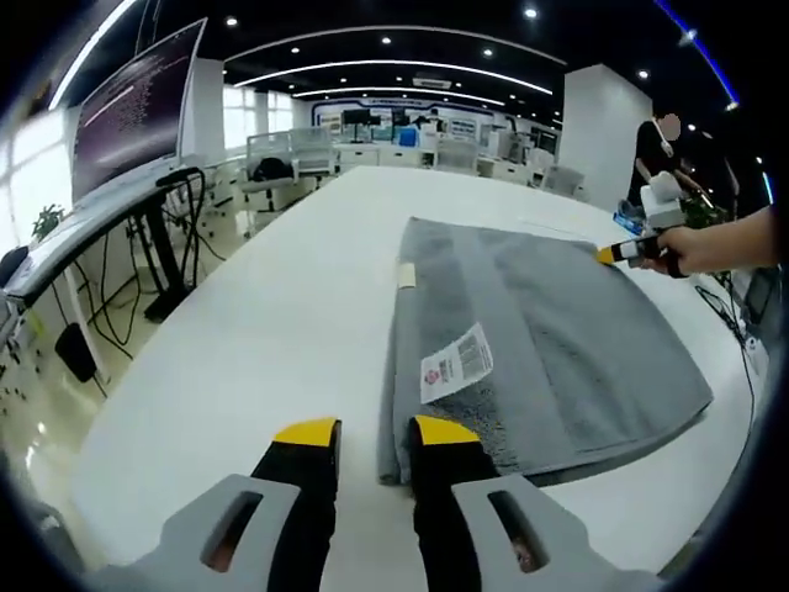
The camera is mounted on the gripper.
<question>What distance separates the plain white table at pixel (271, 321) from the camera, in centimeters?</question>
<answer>Roughly 19.1 centimeters</answer>
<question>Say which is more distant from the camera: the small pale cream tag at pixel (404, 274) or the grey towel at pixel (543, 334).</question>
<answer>The small pale cream tag</answer>
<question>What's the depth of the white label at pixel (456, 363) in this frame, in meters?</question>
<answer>Roughly 0.138 meters</answer>
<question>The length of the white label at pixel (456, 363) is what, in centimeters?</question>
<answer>Roughly 4.5 centimeters</answer>
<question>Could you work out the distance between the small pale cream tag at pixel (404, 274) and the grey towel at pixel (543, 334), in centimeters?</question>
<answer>Roughly 13.8 centimeters</answer>
